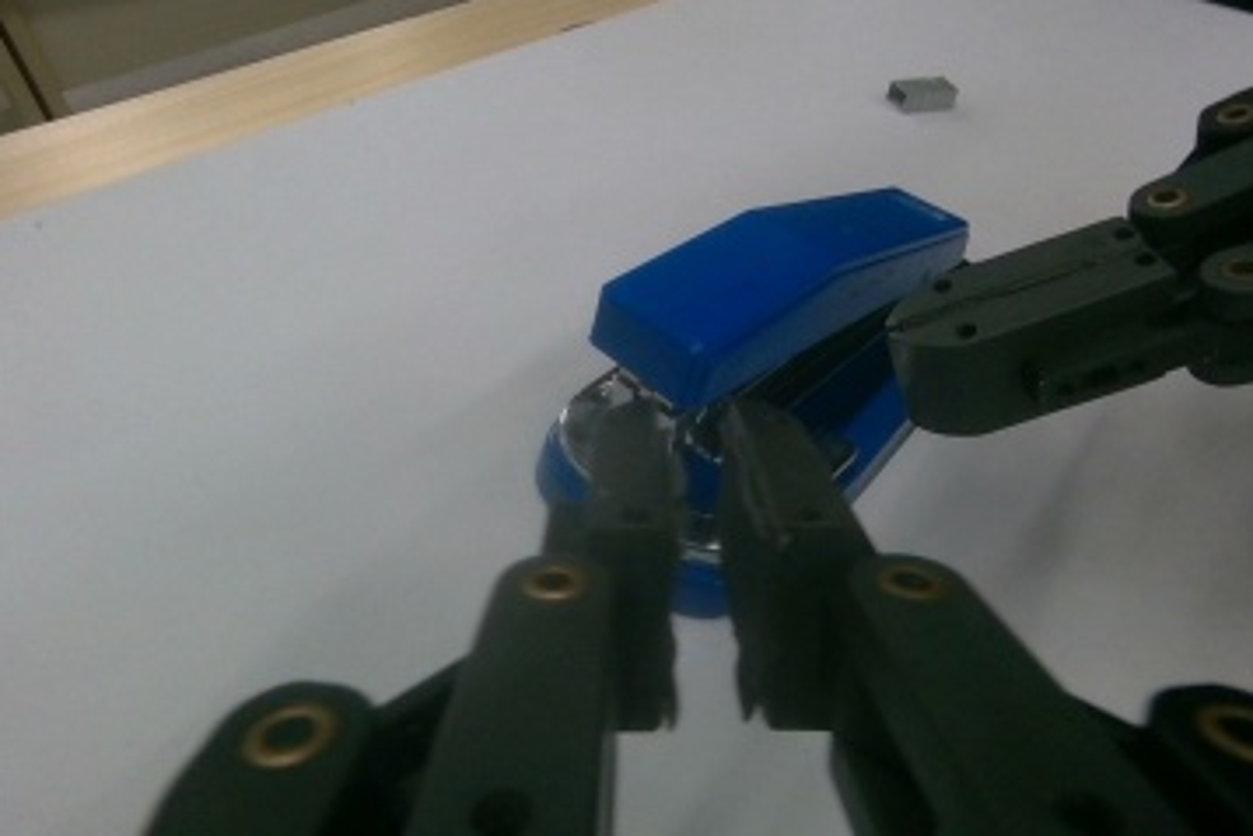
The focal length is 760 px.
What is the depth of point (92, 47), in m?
1.141
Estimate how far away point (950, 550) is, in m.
0.164
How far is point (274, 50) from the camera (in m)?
1.349
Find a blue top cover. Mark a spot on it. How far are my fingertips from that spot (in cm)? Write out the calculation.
Where the fingertips would meet: pixel (681, 467), depth ≈ 11.4 cm
Blue top cover: pixel (705, 316), depth ≈ 12.4 cm
Ahead = object depth - fingertip depth = 12.4 - 11.4 = 1.0 cm
Right of the fingertips ≈ 0.5 cm
Down from the fingertips ≈ -2.4 cm
Straight-line distance = √(ahead² + right² + down²) = √(1.0² + 0.5² + (-2.4)²) = 2.6 cm
